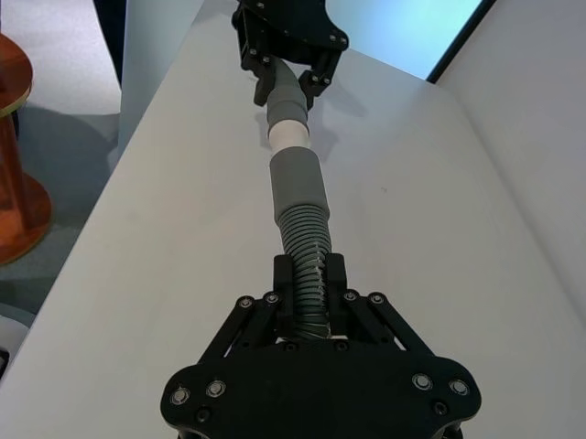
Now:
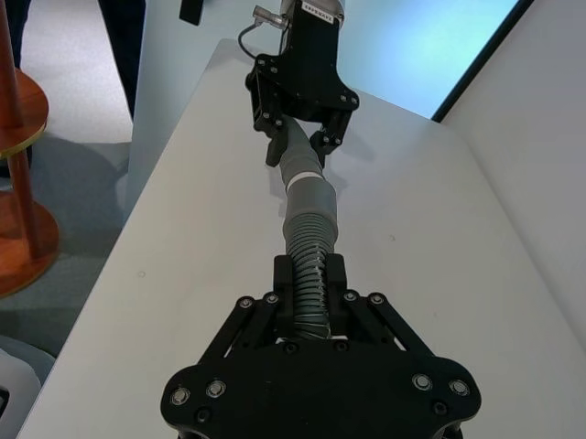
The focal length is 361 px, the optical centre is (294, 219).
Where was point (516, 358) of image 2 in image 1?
[502, 303]
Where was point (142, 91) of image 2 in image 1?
[128, 53]
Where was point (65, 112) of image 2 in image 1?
[51, 83]
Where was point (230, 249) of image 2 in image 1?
[218, 196]
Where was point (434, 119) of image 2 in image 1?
[429, 80]
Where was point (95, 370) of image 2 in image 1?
[85, 304]
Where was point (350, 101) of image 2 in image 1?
[339, 40]
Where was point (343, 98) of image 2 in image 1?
[333, 37]
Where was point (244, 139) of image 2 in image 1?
[232, 93]
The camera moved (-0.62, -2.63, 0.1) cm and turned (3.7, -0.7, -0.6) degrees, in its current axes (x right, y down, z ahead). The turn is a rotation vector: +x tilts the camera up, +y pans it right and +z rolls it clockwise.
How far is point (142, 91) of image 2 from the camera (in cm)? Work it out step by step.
Match in image 1: (128, 53)
Lens distortion: small
With the camera's turn undone = (128, 53) rotated by (-3.7, 0.7, 0.6) degrees = (139, 80)
Disparity in y = 80 - 91 = -11 px
Pixels from centre = 80 - 219 = -139 px
Depth = (focal length * move down - pixels from centre * move ahead) / disparity = (361 * (-2.63) - (-139) * 0.1) / (-11) = (-949.43 - (-13.9)) / (-11) = -935.53 / (-11) = 85.0 cm
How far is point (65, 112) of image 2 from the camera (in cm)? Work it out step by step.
Match in image 1: (51, 83)
Lens distortion: small
With the camera's turn undone = (51, 83) rotated by (-3.7, 0.7, 0.6) degrees = (64, 108)
Disparity in y = 108 - 112 = -4 px, too small to triangulate
Depth by eye ≈ 155.3 cm
